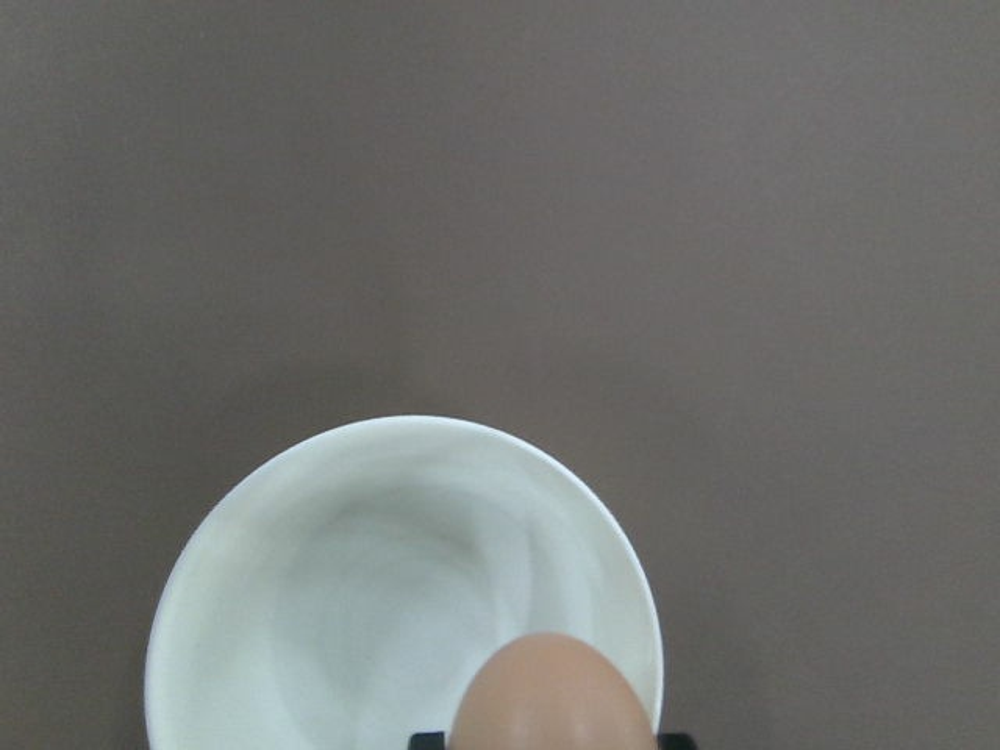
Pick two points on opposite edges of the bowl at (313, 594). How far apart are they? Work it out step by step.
Actual size ~ 11.0 cm
Opposite edges: (167, 582), (647, 582)
Size in pixels = 647 - 167 = 480 px
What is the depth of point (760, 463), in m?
0.223
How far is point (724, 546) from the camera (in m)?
0.219
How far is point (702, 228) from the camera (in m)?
0.233
